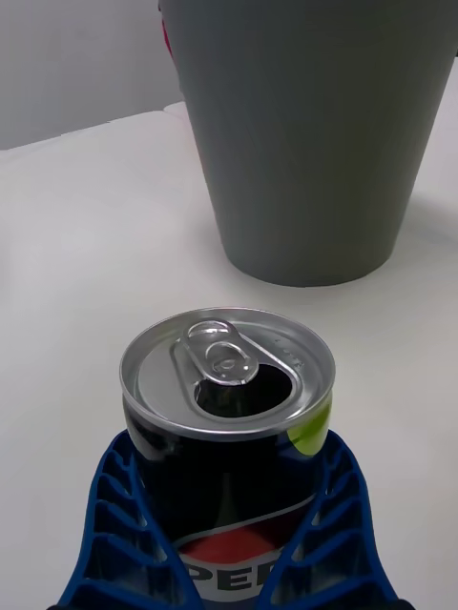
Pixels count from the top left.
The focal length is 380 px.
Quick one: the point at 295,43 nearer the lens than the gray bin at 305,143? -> yes
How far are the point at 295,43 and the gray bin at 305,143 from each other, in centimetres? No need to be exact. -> 5 cm
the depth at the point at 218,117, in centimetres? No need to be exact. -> 23 cm
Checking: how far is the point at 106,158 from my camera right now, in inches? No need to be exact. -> 23 in
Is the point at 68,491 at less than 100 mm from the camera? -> no
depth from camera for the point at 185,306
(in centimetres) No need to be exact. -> 30 cm
